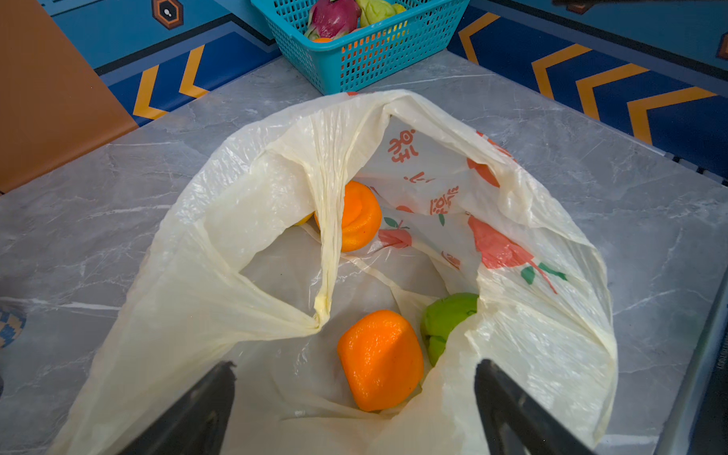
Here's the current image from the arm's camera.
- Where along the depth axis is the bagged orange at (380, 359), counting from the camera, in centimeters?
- That's 22cm.
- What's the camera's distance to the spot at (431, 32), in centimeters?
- About 47cm from the camera.
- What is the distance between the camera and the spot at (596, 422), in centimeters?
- Roughly 16cm from the viewpoint.
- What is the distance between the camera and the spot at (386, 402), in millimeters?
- 211mm.
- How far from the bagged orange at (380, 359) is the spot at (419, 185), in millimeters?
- Best guess: 142mm.
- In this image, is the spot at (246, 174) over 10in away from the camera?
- No.
